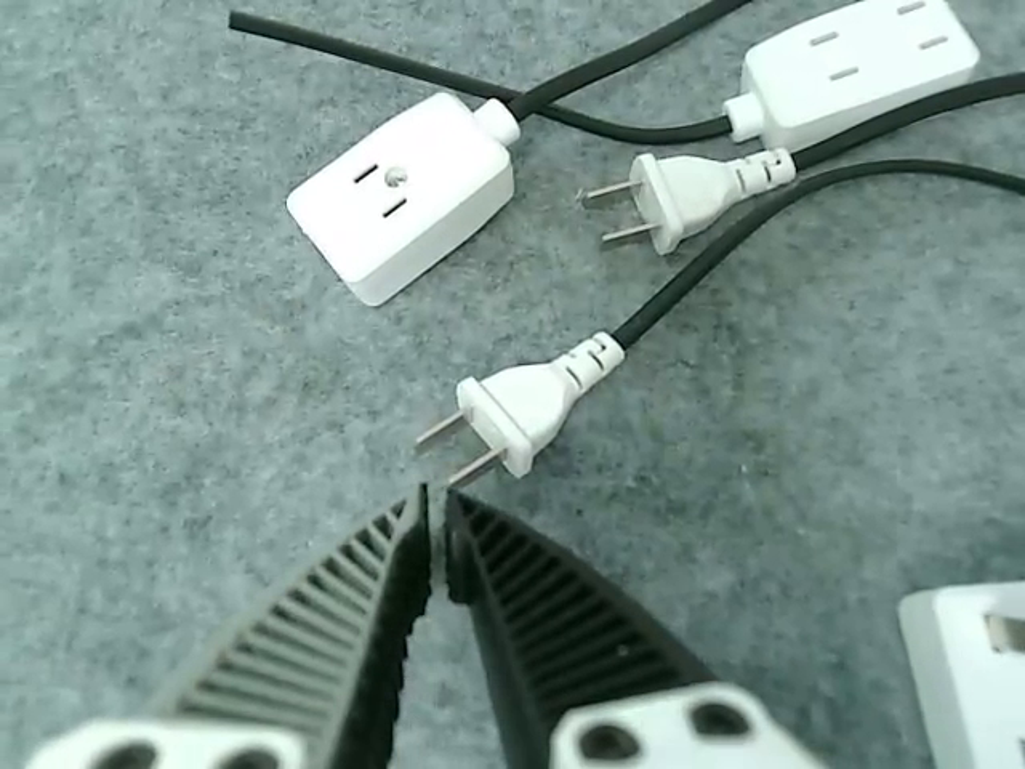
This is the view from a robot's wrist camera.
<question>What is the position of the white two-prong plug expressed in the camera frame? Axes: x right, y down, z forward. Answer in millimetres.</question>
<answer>(3, 7, 142)</answer>
